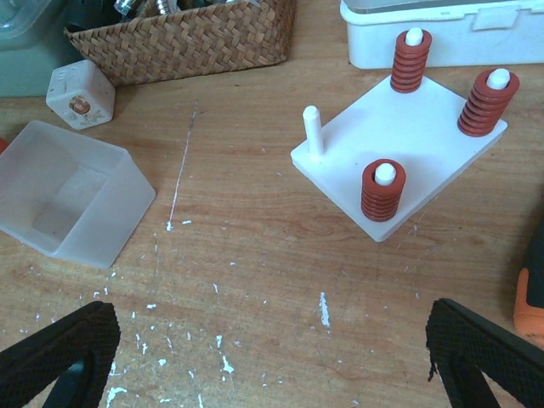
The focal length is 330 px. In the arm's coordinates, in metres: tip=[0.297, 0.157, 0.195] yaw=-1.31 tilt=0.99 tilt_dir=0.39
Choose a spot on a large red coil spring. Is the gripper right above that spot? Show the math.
Large red coil spring: pixel (380, 200)
Spot straight below the gripper: (320, 359)
Error right in the image ~ 0.055 m
Error up in the image ~ 0.101 m
Image right, in the arm's axes = (cos(yaw), sin(yaw)) = (cos(-1.31), sin(-1.31)) = (0.258, -0.966)
Image up, in the arm's axes = (-sin(yaw), cos(yaw)) = (0.966, 0.258)
Move = error right * image right + error up * image up = 0.055 * (0.258, -0.966) + 0.101 * (0.966, 0.258) = (0.112, -0.027) m
Target = tip + move = (0.297, 0.157) + (0.112, -0.027) = (0.409, 0.130) m
Length of the move = sqrt(0.112**2 + (-0.027)**2) = 0.115 m
Lined up (within 0.02 m)? 0.115 >= 0.02, so no
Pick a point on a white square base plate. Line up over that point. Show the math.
White square base plate: pixel (410, 129)
Spot straight below the gripper: (320, 359)
Error right in the image ~ 0.099 m
Error up in the image ~ 0.194 m
Image right, in the arm's axes = (cos(yaw), sin(yaw)) = (cos(-1.31), sin(-1.31)) = (0.258, -0.966)
Image up, in the arm's axes = (-sin(yaw), cos(yaw)) = (0.966, 0.258)
Move = error right * image right + error up * image up = 0.099 * (0.258, -0.966) + 0.194 * (0.966, 0.258) = (0.213, -0.046) m
Target = tip + move = (0.297, 0.157) + (0.213, -0.046) = (0.510, 0.111) m
Length of the move = sqrt(0.213**2 + (-0.046)**2) = 0.218 m
Lined up before moving (within 0.02 m)? 0.218 >= 0.02, so no
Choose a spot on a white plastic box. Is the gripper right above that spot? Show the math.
White plastic box: pixel (76, 195)
Spot straight below the gripper: (320, 359)
Error right in the image ~ -0.267 m
Error up in the image ~ 0.173 m
Image right, in the arm's axes = (cos(yaw), sin(yaw)) = (cos(-1.31), sin(-1.31)) = (0.258, -0.966)
Image up, in the arm's axes = (-sin(yaw), cos(yaw)) = (0.966, 0.258)
Move = error right * image right + error up * image up = -0.267 * (0.258, -0.966) + 0.173 * (0.966, 0.258) = (0.098, 0.303) m
Target = tip + move = (0.297, 0.157) + (0.098, 0.303) = (0.395, 0.460) m
Length of the move = sqrt(0.098**2 + 0.303**2) = 0.318 m
Lined up (within 0.02 m)? 0.318 >= 0.02, so no
